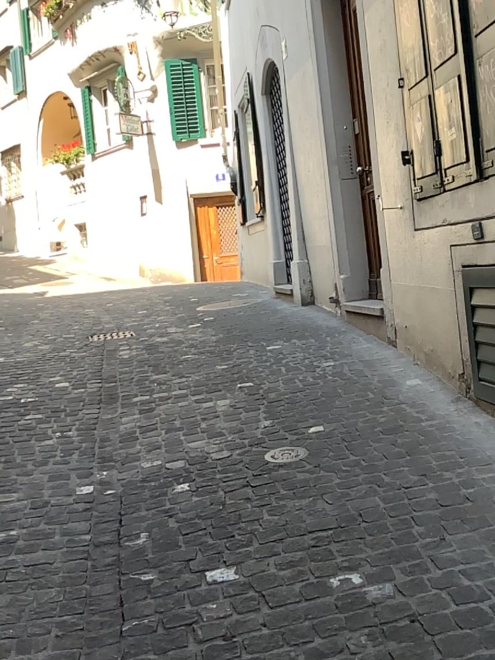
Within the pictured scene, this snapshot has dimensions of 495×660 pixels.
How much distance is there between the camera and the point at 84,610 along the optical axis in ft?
9.40

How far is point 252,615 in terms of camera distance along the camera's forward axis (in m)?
2.70

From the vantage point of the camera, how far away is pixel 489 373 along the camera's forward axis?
413 cm

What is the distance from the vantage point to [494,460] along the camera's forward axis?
3615mm

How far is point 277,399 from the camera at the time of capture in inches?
194

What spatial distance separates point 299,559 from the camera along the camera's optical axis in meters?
3.01

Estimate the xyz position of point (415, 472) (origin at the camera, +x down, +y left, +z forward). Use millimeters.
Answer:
(554, -656, 3597)

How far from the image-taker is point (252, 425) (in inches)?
178

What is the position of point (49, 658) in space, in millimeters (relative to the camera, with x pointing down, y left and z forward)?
(885, 532, 2614)

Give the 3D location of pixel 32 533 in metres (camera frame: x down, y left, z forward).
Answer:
(0.73, 0.78, 3.47)

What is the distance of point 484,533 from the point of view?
9.83 ft

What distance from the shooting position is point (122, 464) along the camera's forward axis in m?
4.15
